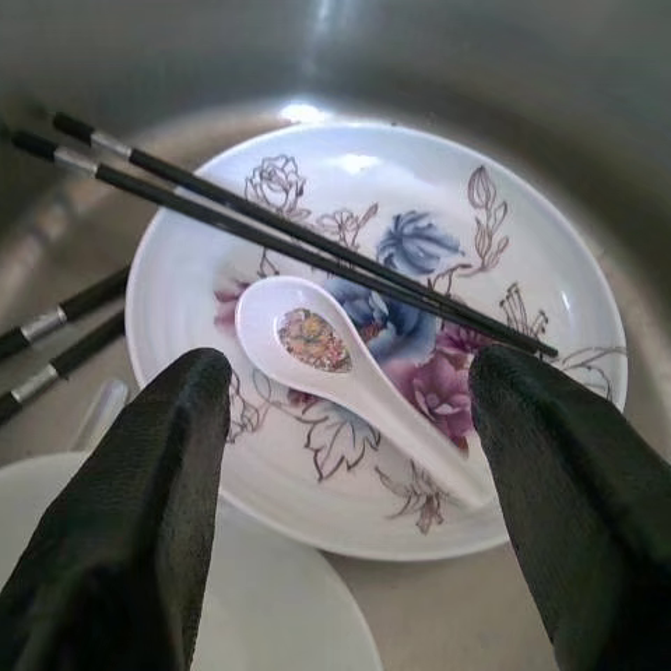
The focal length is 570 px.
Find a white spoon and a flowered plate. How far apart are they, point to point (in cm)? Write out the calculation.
White spoon: at (316, 343), depth ~ 21.7 cm
Flowered plate: at (484, 280), depth ~ 23.6 cm
Gap in the image plane ~ 7.5 cm
Depth gap = 23.6 - 21.7 = 1.9 cm
Distance = sqrt(gap in the image plane**2 + depth gap**2) = sqrt(7.5**2 + 1.9**2) = 7.7 cm
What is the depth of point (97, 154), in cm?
23.0
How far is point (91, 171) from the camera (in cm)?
21.3
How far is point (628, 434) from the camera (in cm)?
7.2
